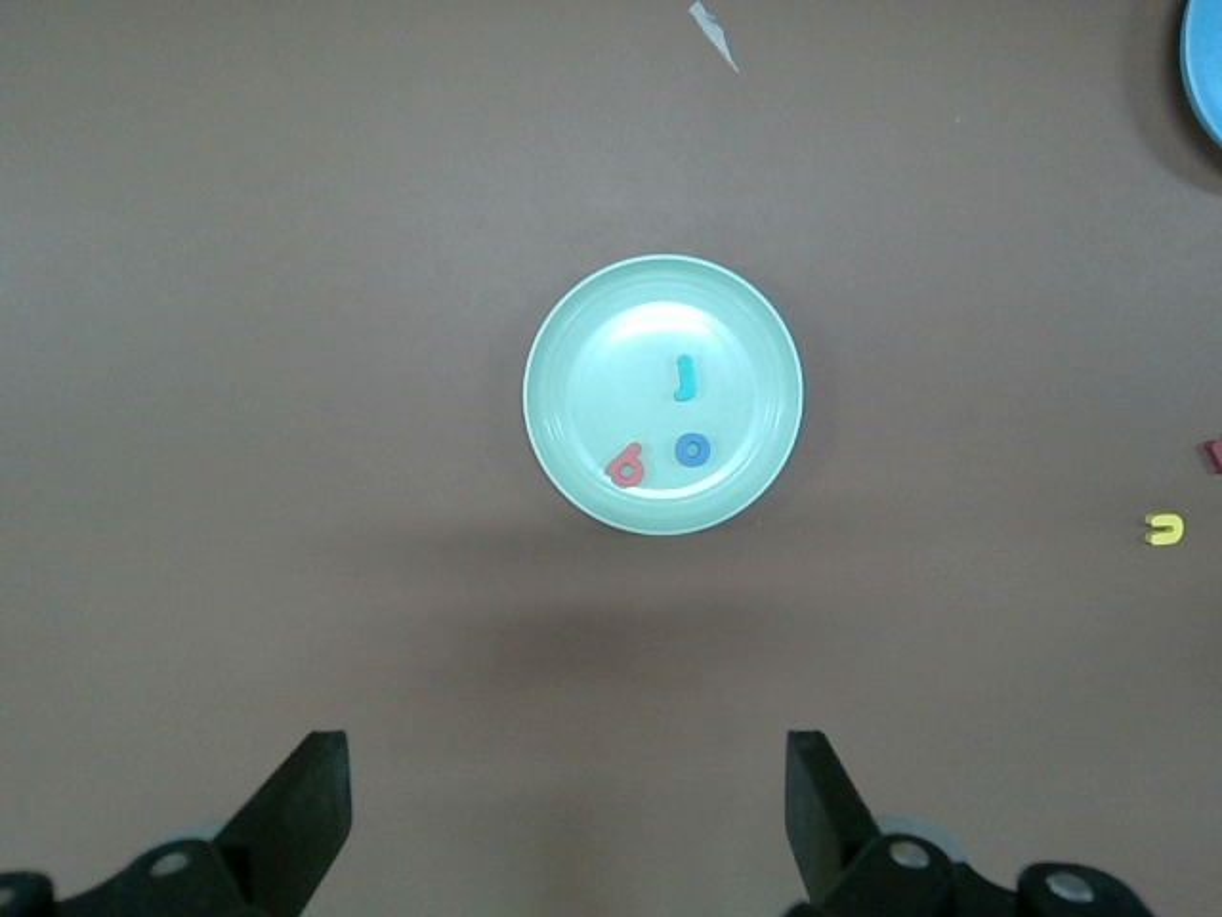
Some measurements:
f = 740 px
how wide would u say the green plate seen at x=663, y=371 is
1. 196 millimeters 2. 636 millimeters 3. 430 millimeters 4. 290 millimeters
1
